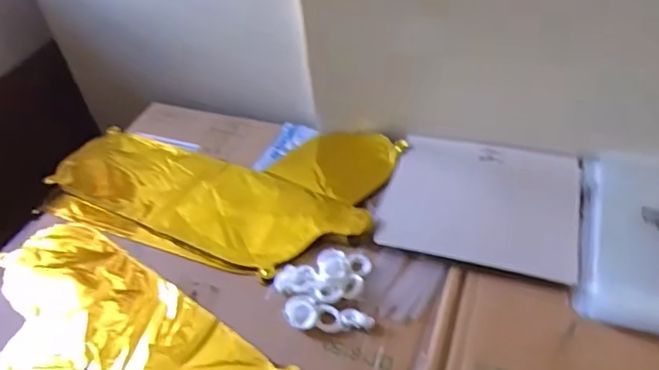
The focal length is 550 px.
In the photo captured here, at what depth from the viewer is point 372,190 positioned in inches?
25.06

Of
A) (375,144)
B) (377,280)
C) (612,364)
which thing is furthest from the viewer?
(375,144)

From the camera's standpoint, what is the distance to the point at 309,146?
71.7cm

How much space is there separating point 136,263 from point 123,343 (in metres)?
0.101

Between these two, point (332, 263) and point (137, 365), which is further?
point (332, 263)

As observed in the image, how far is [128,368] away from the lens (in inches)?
19.34

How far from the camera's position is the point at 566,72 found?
0.698 meters

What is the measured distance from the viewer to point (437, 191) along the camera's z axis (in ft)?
2.006

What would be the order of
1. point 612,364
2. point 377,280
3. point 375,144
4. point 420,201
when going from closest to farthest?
point 612,364 → point 377,280 → point 420,201 → point 375,144

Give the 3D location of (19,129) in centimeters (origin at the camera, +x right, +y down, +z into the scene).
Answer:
(-57.7, -10.4, 102.3)

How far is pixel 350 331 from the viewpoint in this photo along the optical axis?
508mm

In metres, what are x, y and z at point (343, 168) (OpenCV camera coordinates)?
(0.016, -0.020, 0.666)

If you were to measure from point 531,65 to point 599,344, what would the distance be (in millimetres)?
369

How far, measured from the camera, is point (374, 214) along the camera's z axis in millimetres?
603

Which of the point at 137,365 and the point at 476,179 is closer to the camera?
the point at 137,365

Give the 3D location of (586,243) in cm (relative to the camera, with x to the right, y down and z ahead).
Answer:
(25.4, 5.8, 54.3)

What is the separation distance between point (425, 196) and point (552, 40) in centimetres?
27.1

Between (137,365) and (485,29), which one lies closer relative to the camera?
(137,365)

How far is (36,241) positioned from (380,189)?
0.397 meters

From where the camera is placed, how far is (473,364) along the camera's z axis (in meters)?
0.476

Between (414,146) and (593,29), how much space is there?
0.261 meters

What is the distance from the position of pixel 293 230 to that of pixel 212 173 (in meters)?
0.149

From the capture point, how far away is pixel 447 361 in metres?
0.480
